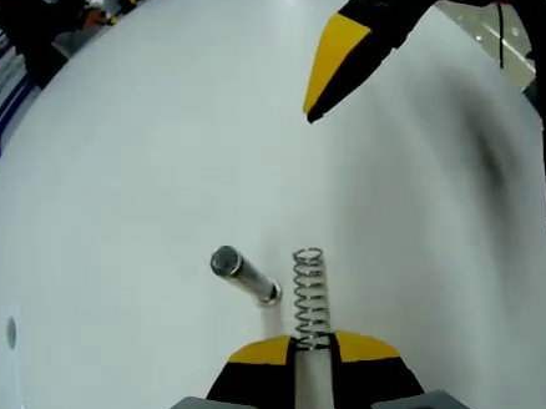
Input: Does the spring measure less than 0.032 m from side to side?
Output: Yep.
Input: The metal pin is how far from the camera in metres? Just the number.
Output: 0.084
Input: Give the 3D distance separating the spring located at [313, 327] and the metal pin located at [229, 264]. I need it in metres. Just the number.
Output: 0.063
